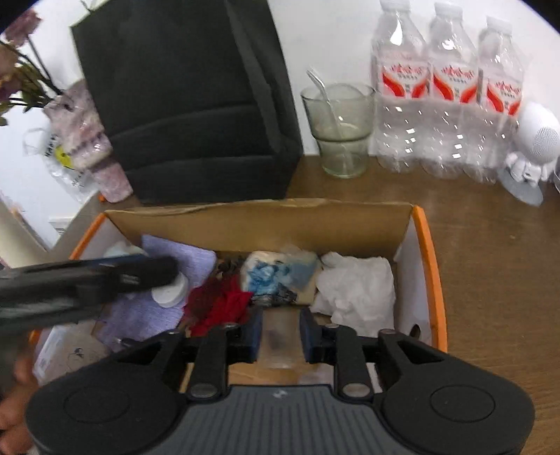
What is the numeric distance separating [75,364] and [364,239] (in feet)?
0.922

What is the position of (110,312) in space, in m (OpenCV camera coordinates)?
(-0.185, 0.065, 0.235)

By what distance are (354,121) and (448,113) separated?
0.116 meters

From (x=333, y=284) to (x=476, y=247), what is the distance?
16.5 centimetres

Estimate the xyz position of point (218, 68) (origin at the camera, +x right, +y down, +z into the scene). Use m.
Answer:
(-0.058, -0.172, 0.194)

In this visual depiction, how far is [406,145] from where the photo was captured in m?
0.288

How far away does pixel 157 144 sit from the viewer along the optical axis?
291 millimetres

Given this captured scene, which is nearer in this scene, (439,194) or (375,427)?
(375,427)

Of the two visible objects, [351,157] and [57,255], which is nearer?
[351,157]

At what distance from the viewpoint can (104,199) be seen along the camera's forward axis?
1.438 feet

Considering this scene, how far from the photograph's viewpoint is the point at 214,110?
0.766ft

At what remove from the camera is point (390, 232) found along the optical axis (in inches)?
7.48

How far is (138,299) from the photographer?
243 millimetres

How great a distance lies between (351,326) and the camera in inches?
6.59

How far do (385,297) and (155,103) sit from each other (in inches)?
12.21

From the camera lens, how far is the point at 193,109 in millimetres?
239

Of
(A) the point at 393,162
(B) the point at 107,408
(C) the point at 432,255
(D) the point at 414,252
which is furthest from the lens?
(A) the point at 393,162

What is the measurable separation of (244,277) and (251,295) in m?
0.020

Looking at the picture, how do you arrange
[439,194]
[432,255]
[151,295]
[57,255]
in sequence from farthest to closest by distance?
[57,255], [439,194], [151,295], [432,255]

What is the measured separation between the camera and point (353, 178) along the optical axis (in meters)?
0.315

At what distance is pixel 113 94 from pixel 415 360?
0.391 m

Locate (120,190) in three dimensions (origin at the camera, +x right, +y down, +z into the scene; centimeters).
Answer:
(-28.9, -11.3, 39.8)

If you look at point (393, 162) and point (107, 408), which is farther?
point (393, 162)
